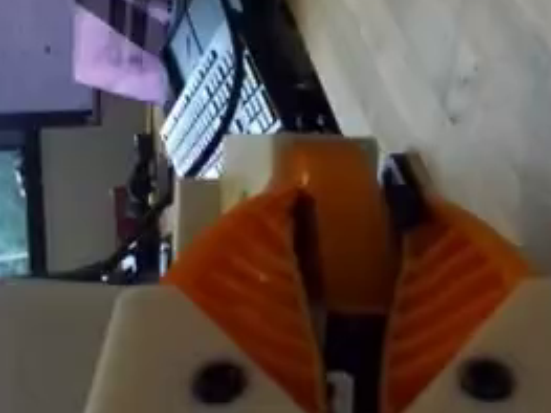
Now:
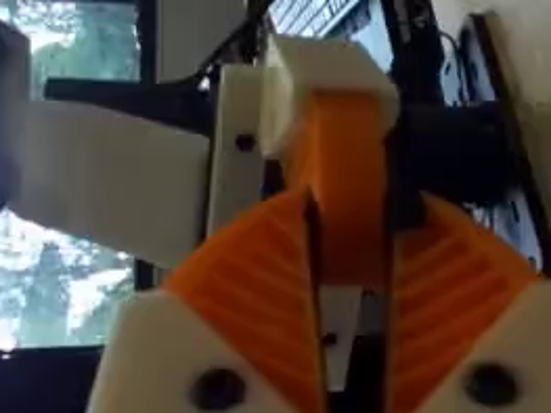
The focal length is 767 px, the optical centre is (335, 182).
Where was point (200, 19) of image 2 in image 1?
[87, 164]
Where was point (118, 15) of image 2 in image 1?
out of view
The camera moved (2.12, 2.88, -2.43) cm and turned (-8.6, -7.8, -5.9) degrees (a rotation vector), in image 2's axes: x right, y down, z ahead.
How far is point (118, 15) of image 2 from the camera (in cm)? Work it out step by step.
Same point in image 1: out of view, so can't triangulate
Depth by eye: about 300.7 cm
